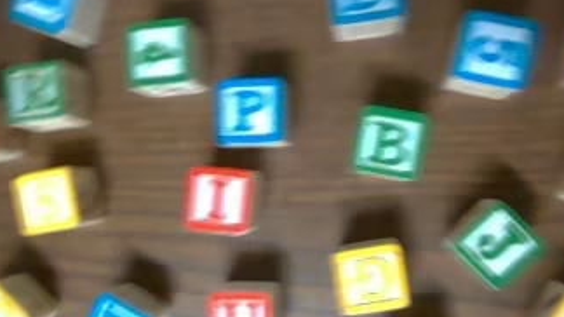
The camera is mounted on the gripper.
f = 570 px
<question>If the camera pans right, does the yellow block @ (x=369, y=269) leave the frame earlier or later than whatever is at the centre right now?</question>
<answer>later</answer>
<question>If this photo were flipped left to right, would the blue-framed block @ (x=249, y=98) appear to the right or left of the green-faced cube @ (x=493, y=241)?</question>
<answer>right</answer>
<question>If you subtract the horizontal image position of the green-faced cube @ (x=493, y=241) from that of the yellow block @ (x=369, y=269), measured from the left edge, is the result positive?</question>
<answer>no</answer>
